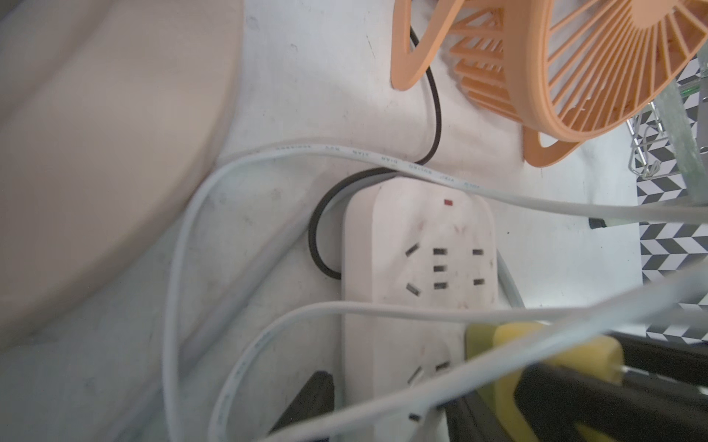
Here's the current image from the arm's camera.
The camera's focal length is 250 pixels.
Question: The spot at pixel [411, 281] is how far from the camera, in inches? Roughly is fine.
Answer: The camera is 4 in from the spot at pixel [411, 281].

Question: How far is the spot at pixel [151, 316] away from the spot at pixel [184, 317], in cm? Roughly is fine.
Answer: My estimate is 1 cm.

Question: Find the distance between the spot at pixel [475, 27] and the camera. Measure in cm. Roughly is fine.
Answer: 13 cm from the camera.

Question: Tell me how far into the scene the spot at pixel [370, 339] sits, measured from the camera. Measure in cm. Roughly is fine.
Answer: Somewhere near 9 cm.

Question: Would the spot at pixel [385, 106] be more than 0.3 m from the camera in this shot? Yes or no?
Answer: No

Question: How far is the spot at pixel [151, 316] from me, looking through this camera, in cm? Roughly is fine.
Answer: It's about 8 cm away.

